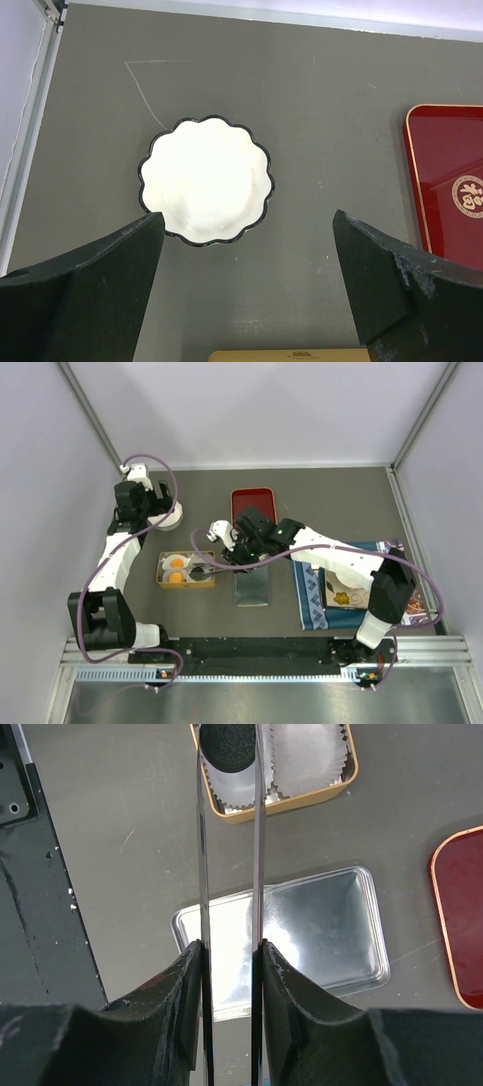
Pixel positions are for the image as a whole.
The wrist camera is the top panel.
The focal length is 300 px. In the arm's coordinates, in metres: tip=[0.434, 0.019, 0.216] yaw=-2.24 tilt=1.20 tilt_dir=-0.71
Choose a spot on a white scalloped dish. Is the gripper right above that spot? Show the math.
White scalloped dish: pixel (205, 180)
Spot straight below the gripper: (233, 253)
Gap right in the picture ≈ -0.033 m
Gap up in the picture ≈ 0.080 m
Picture right, in the arm's axes = (cos(yaw), sin(yaw)) = (cos(-2.24), sin(-2.24)) = (-0.620, -0.784)
Picture up, in the arm's axes = (-sin(yaw), cos(yaw)) = (0.784, -0.620)
Move = gap right · picture right + gap up · picture up = -0.033 · (-0.620, -0.784) + 0.080 · (0.784, -0.620) = (0.083, -0.024) m
Target = tip + move = (0.434, 0.019) + (0.083, -0.024) = (0.517, -0.005) m
Length of the move = √(0.083² + (-0.024)²) = 0.086 m
Lined up (within 0.02 m)? 0.086 ≥ 0.02, so no
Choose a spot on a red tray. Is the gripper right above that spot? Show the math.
Red tray: pixel (449, 188)
Spot straight below the gripper: (233, 253)
Gap right in the picture ≈ 0.275 m
Gap up in the picture ≈ 0.081 m
Picture right, in the arm's axes = (cos(yaw), sin(yaw)) = (cos(-2.24), sin(-2.24)) = (-0.620, -0.784)
Picture up, in the arm's axes = (-sin(yaw), cos(yaw)) = (0.784, -0.620)
Move = gap right · picture right + gap up · picture up = 0.275 · (-0.620, -0.784) + 0.081 · (0.784, -0.620) = (-0.107, -0.266) m
Target = tip + move = (0.434, 0.019) + (-0.107, -0.266) = (0.327, -0.247) m
Length of the move = √((-0.107)² + (-0.266)²) = 0.287 m
Lined up (within 0.02 m)? 0.287 ≥ 0.02, so no
